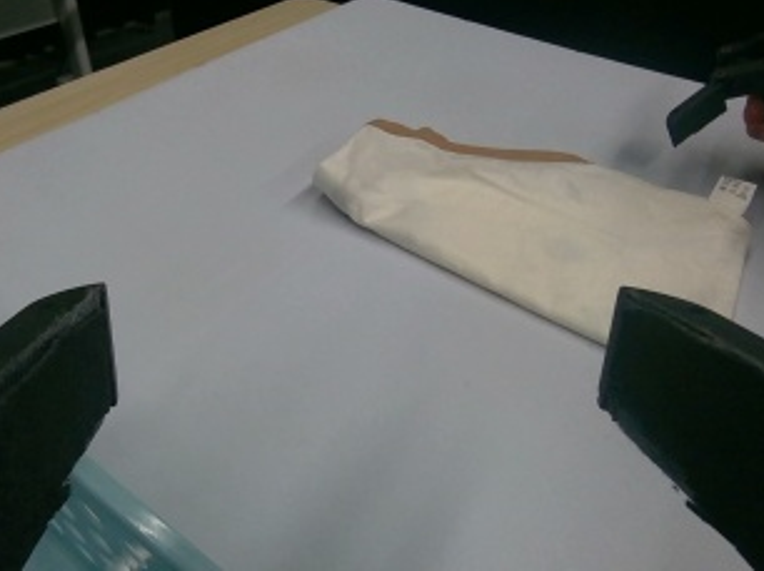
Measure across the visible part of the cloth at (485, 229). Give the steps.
True size: about 22.8 cm
Edges: (334, 204), (740, 273)
Size in pixels = sqrt((740 - 334)^2 + (273 - 204)^2) = 412 px
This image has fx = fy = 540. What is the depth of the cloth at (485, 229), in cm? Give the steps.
Distance from the camera = focal length * true size / size in pixels = 540 * 22.8 / 412 = 29.9 cm
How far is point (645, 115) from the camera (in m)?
0.457
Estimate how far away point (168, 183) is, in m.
0.352
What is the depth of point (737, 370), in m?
0.067
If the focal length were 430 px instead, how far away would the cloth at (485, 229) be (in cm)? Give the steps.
Distance from the camera = focal length * true size / size in pixels = 430 * 22.8 / 412 = 23.8 cm
